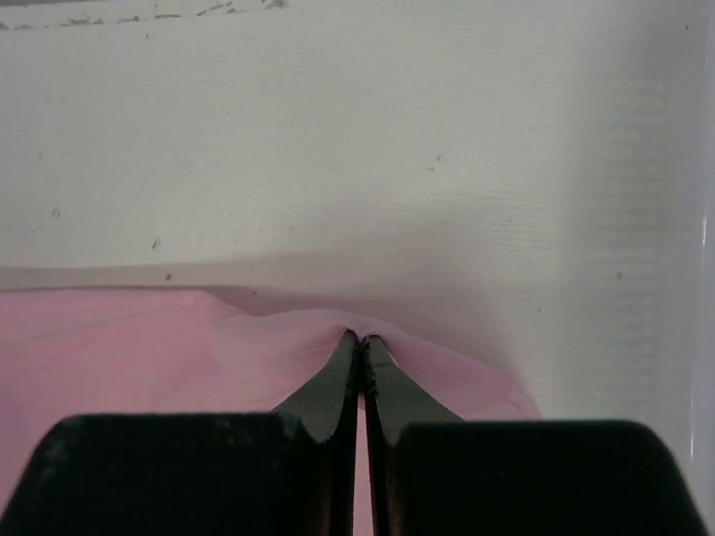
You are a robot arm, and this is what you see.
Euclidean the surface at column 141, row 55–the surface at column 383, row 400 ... 344 mm
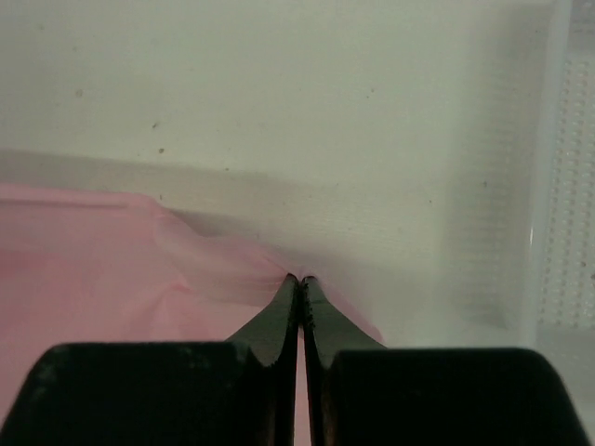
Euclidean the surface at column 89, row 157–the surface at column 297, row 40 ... 243 mm
